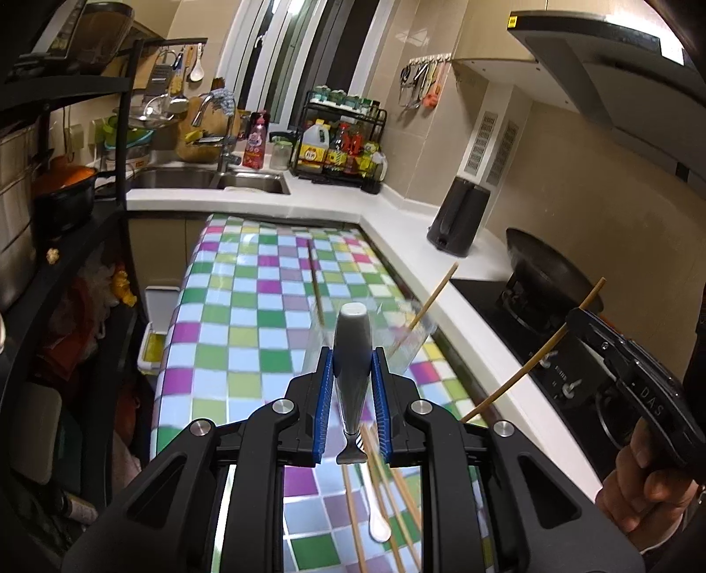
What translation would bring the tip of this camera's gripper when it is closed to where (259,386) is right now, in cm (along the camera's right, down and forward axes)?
(-13.3, 10.7, 21.9)

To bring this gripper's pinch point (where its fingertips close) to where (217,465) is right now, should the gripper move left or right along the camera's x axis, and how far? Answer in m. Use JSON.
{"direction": "left", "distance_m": 0.040}

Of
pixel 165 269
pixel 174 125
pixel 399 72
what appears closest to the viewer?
pixel 165 269

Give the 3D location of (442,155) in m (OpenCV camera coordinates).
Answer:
(0.366, -0.541, 0.985)

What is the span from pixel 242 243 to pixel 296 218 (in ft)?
0.830

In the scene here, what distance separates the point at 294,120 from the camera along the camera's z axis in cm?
119.9

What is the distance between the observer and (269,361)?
392 mm

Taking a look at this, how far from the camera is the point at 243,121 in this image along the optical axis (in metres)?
1.033

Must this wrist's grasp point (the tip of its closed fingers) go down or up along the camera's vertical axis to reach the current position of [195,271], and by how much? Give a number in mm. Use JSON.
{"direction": "up", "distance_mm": 67}

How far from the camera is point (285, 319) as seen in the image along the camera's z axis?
476mm

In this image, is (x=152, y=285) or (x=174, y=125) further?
(x=174, y=125)

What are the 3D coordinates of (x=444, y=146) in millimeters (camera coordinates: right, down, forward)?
(370, -575, 959)

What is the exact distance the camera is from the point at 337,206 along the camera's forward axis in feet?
3.010

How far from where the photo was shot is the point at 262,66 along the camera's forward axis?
38.14 inches

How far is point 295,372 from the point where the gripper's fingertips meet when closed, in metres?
0.292

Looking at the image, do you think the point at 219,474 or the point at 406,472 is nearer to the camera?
the point at 219,474

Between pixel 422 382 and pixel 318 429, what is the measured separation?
403 millimetres

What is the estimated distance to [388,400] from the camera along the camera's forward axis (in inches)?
3.26

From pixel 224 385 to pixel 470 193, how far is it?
778 millimetres

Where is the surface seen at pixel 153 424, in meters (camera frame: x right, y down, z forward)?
(-0.264, 0.182, 0.250)

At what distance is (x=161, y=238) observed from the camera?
710mm

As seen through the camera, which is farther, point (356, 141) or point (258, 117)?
point (356, 141)

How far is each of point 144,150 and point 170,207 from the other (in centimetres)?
54.7

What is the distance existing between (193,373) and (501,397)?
0.494 meters

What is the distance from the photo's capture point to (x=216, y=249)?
585 millimetres

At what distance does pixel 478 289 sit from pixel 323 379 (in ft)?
2.200

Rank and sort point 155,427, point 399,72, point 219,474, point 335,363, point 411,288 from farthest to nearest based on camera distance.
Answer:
point 399,72 → point 411,288 → point 155,427 → point 335,363 → point 219,474
